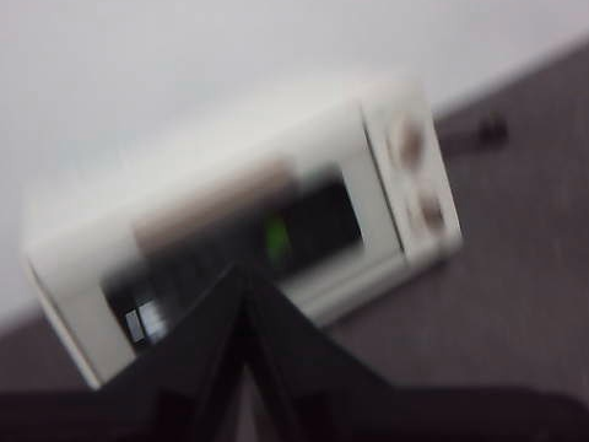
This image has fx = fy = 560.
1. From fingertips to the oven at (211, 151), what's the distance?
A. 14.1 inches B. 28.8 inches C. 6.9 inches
A.
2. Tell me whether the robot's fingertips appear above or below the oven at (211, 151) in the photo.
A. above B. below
B.
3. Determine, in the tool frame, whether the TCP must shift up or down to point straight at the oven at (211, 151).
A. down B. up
A.
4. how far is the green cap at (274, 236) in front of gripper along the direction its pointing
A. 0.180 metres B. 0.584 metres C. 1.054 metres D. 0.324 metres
D.
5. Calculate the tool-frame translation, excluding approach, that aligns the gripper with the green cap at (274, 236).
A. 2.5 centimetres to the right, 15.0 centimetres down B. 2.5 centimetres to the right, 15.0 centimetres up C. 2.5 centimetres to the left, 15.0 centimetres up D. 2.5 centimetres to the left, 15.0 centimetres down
A.
